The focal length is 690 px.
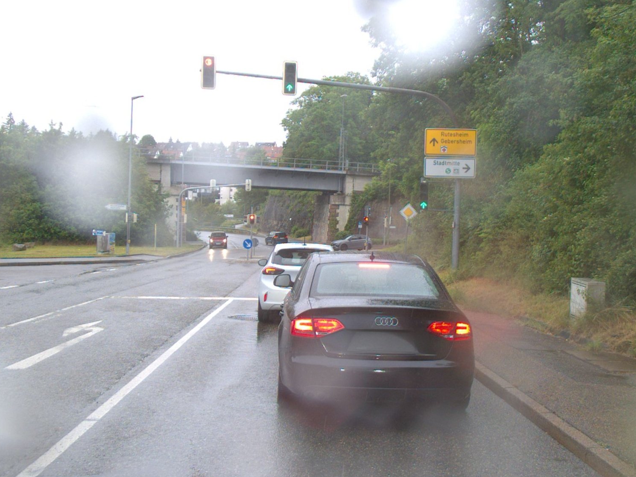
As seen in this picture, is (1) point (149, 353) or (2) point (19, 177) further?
(2) point (19, 177)

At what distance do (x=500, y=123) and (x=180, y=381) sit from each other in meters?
15.9

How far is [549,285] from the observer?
1423 cm

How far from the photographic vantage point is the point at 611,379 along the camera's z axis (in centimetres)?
767

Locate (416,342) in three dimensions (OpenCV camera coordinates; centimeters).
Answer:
(79, 80, 551)

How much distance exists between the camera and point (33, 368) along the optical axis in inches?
313

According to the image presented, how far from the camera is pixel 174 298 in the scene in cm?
1742

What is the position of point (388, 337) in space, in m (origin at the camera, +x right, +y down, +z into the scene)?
(0.57, 0.77, 5.57)

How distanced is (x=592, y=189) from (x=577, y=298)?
2.34 meters

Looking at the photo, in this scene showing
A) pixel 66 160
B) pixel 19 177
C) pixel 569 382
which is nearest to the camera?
pixel 569 382

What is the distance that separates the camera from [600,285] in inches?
436

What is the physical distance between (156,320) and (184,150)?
58433 millimetres

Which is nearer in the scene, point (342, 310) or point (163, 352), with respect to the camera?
point (342, 310)

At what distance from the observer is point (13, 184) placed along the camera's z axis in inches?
2388

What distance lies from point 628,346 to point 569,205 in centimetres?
461

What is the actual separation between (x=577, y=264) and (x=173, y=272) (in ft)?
67.7

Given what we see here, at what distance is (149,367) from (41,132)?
61.8 meters

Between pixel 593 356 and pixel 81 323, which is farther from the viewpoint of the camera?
pixel 81 323

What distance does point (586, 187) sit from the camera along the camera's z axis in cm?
1326

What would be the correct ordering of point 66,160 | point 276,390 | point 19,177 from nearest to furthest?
point 276,390, point 19,177, point 66,160

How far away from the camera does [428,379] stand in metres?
5.49

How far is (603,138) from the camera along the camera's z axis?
12.5m

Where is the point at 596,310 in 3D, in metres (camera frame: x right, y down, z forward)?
(4.44, 1.10, 10.95)
